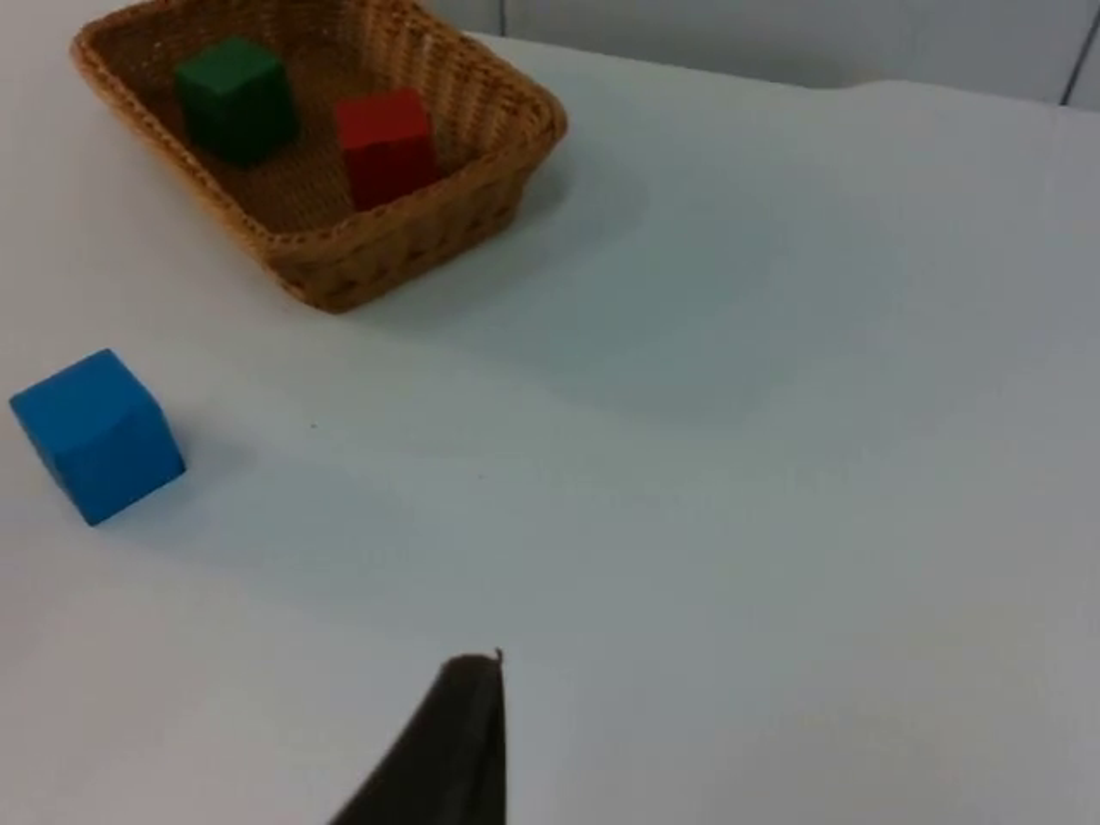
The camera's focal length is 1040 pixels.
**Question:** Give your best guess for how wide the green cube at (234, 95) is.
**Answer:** 0.067 m.

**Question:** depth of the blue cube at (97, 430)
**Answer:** 0.459 m.

